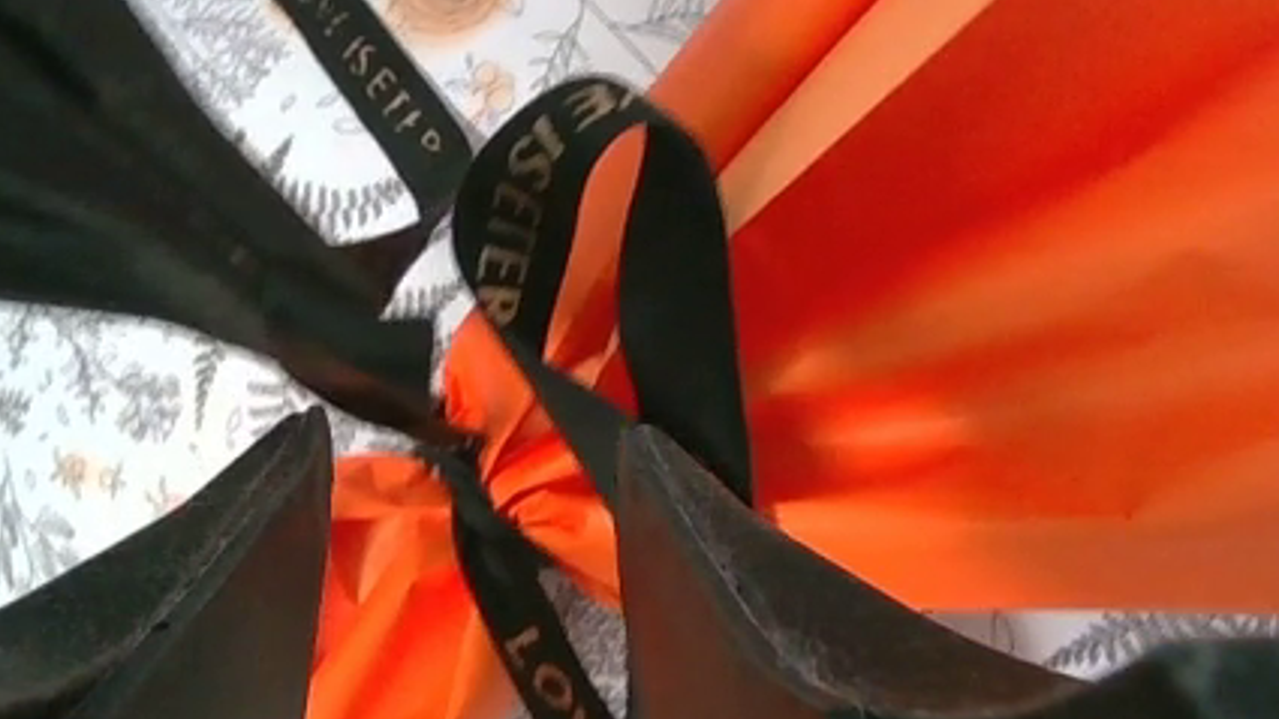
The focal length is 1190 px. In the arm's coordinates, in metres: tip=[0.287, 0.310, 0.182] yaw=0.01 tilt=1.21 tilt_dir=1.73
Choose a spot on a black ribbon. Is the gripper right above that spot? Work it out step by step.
Black ribbon: at (513, 194)
Going straight down, the gripper lands at: (718, 564)
Gap right in the picture ≈ -0.014 m
Gap up in the picture ≈ 0.060 m
Picture right, in the arm's axes = (cos(yaw), sin(yaw)) = (cos(0.01), sin(0.01)) = (1.000, 0.010)
Picture up, in the arm's axes = (-sin(yaw), cos(yaw)) = (-0.010, 1.000)
Move = gap right · picture right + gap up · picture up = -0.014 · (1.000, 0.010) + 0.060 · (-0.010, 1.000) = (-0.015, 0.060) m
New position = tip + move = (0.287, 0.310) + (-0.015, 0.060) = (0.272, 0.370) m
Length of the move = √((-0.015)² + 0.060²) = 0.062 m
Lined up (within 0.02 m)? 0.062 ≥ 0.02, so no
